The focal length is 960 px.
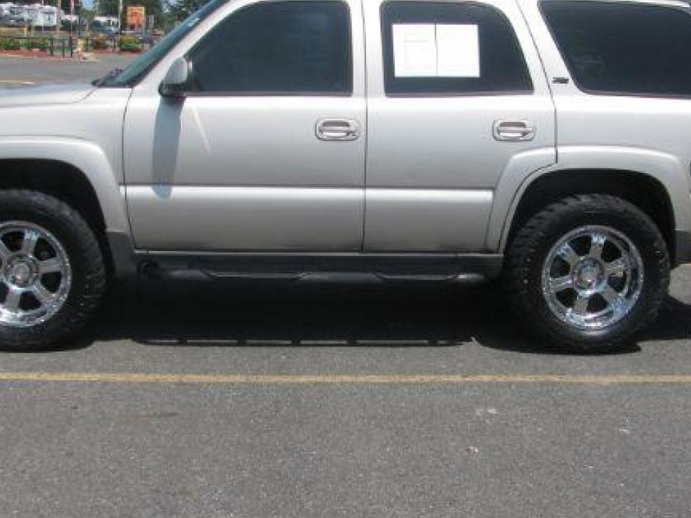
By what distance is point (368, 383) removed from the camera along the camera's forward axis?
16.8 ft

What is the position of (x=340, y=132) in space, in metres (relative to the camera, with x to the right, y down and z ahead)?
(-0.03, -0.70, 5.28)

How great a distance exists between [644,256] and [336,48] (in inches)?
83.9

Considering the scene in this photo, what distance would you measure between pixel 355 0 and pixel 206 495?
299 centimetres

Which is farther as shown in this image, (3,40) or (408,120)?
(3,40)

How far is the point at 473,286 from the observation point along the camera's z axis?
7.03 metres

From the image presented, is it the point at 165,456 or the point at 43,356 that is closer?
the point at 165,456

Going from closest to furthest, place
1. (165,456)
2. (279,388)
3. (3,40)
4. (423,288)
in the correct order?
1. (165,456)
2. (279,388)
3. (423,288)
4. (3,40)

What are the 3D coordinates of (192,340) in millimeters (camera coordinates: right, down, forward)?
(-914, 487, 5778)

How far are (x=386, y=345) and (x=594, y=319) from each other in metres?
1.23

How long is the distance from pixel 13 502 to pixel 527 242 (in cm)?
306

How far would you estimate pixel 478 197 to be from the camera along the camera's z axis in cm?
539

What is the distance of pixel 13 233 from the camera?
17.9 feet

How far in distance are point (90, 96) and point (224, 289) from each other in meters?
2.03

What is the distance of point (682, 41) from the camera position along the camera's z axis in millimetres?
5670

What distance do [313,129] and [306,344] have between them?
1307 mm

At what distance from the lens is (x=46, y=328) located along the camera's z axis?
17.8ft

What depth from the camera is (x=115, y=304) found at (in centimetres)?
659

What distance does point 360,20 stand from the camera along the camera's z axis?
5431 millimetres

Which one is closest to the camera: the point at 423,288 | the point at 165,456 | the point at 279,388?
the point at 165,456

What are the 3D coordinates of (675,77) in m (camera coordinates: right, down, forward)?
(1.93, -1.06, 5.60)

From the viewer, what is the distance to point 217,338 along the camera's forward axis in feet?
19.1
